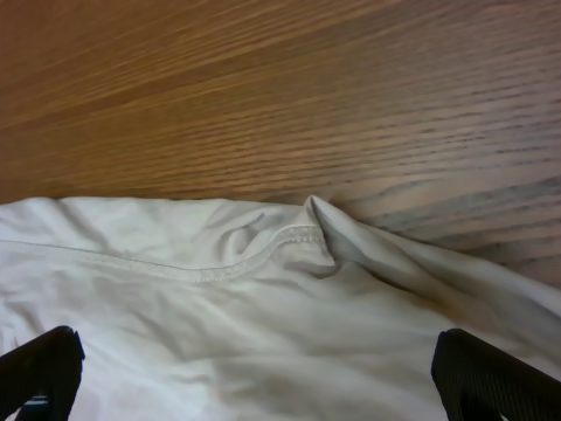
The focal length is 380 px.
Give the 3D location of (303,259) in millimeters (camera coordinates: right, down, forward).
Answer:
(12, 26, 207)

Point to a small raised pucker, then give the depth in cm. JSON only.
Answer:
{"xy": [317, 222], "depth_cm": 20.6}

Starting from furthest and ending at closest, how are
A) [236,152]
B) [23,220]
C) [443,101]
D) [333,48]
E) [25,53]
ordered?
[25,53], [23,220], [236,152], [333,48], [443,101]

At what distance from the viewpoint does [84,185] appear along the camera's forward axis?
0.296 m

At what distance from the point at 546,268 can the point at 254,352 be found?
0.489ft

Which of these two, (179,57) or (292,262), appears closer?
(292,262)

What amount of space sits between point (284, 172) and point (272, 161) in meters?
0.010

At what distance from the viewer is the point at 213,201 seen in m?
0.244

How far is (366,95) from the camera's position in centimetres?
21.2

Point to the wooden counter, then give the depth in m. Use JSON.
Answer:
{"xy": [237, 82], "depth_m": 0.245}

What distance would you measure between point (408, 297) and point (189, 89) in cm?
19.1

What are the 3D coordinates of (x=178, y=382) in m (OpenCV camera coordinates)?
(-0.060, 0.100, 0.217)

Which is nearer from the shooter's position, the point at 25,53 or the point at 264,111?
the point at 264,111

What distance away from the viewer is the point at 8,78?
0.344 metres

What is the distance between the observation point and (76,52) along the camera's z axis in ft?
1.009

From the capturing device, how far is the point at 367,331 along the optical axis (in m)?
0.195

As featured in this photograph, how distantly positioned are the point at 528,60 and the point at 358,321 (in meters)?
0.149

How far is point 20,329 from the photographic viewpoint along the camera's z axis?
277 mm

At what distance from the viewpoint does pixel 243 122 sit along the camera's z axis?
0.793 feet
